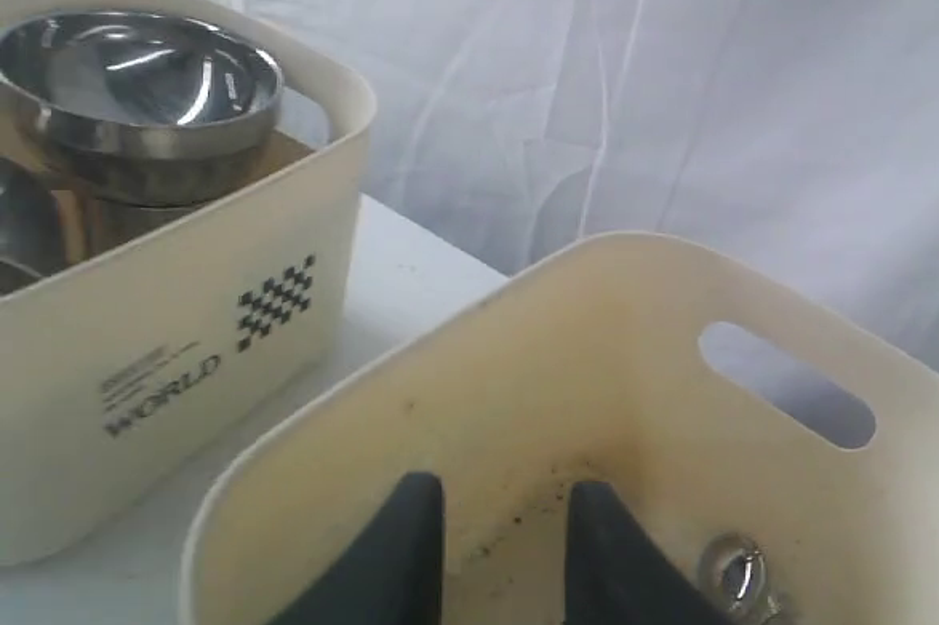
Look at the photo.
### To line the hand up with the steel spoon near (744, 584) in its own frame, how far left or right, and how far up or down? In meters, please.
Shift 0.111 meters to the right and 0.169 meters down.

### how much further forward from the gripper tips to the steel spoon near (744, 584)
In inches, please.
Roughly 7.7 inches.

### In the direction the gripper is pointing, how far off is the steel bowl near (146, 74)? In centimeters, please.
29.2 centimeters or so.

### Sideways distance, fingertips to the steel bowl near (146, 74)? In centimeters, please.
Around 16.7 centimeters to the left.

